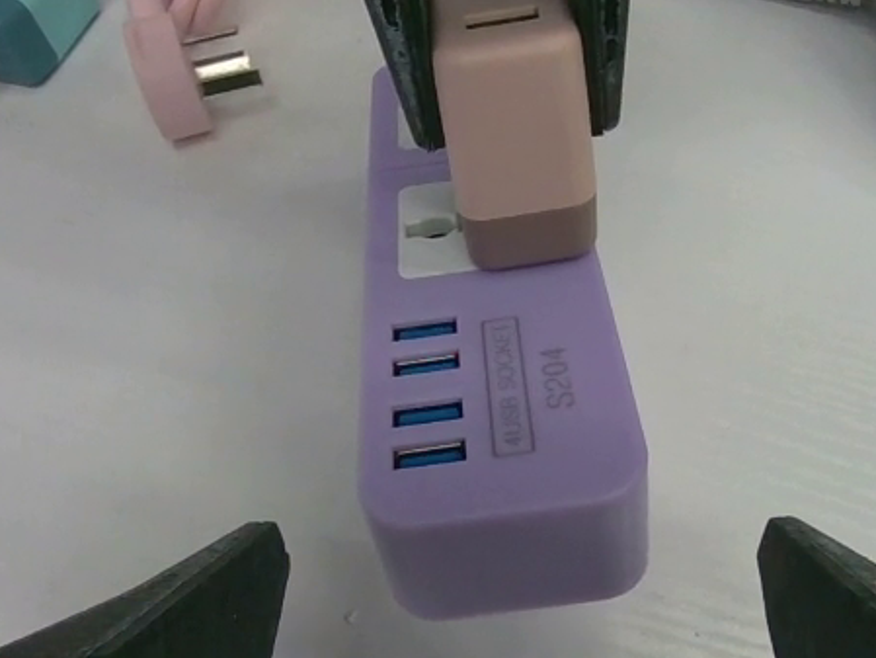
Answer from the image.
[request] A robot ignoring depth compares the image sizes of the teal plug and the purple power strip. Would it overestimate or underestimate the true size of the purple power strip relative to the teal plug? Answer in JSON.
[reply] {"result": "overestimate"}
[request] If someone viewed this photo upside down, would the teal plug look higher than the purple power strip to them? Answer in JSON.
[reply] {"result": "no"}
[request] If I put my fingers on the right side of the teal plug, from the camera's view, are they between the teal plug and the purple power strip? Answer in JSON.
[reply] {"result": "yes"}
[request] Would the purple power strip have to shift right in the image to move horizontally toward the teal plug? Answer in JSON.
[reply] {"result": "no"}
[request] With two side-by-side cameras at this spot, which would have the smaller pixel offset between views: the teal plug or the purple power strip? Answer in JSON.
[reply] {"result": "the teal plug"}
